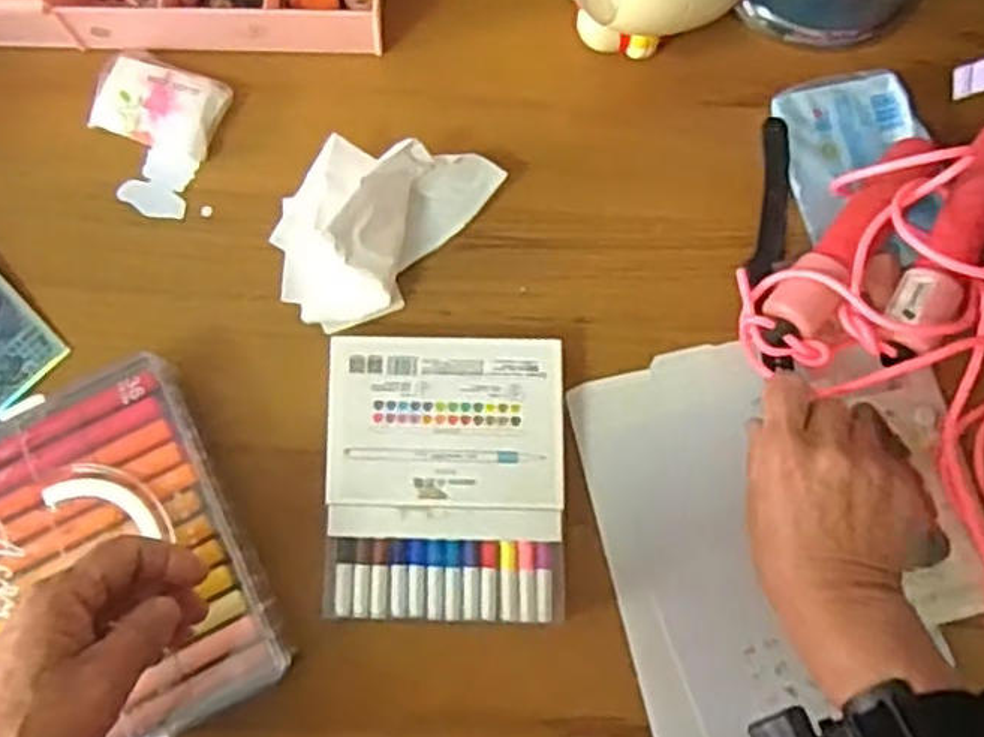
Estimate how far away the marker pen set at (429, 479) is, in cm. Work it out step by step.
Endpoints: (444, 337), (446, 623)
Actual span ≈ 17.2 cm
Apparent span = sqrt((446 - 444)^2 + (623 - 337)^2) = 286 px
Focal length ≈ 920 px
Distance = focal length * actual span / apparent span = 920 * 17.2 / 286 = 55.3 cm
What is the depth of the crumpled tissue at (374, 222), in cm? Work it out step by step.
Endpoints: (477, 154), (327, 333)
Actual span ≈ 14.7 cm
Apparent span = sqrt((477 - 327)^2 + (333 - 154)^2) = 234 px
Distance = focal length * actual span / apparent span = 920 * 14.7 / 234 = 57.8 cm
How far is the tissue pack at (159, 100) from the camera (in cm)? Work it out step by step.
Endpoints: (97, 83), (220, 125)
Actual span ≈ 9.0 cm
Apparent span = sqrt((220 - 97)^2 + (125 - 83)^2) = 130 px
Distance = focal length * actual span / apparent span = 920 * 9.0 / 130 = 63.7 cm
